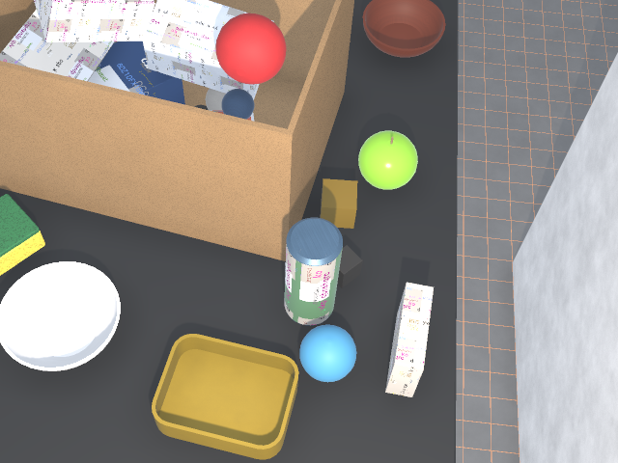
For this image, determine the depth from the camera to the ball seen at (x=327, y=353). 78.3 cm
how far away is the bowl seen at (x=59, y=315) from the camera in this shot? 84.8 cm
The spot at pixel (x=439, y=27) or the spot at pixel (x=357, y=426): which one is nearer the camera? the spot at pixel (x=357, y=426)
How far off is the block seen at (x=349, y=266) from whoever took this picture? 86.1 cm
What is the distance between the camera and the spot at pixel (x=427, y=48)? 103.8 cm
